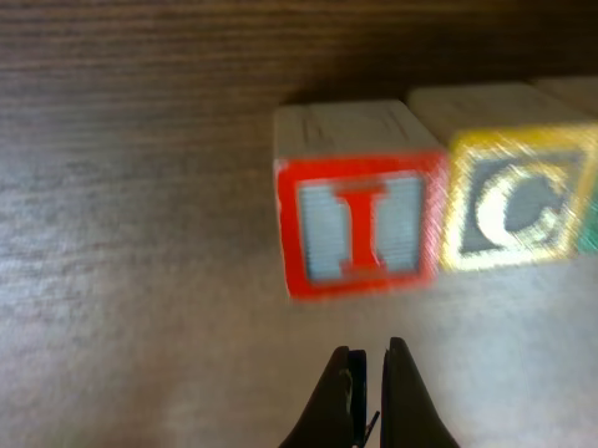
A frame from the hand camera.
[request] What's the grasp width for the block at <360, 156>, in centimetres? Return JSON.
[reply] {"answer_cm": 2.9}
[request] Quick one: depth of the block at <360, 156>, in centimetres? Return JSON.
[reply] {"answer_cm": 6.5}
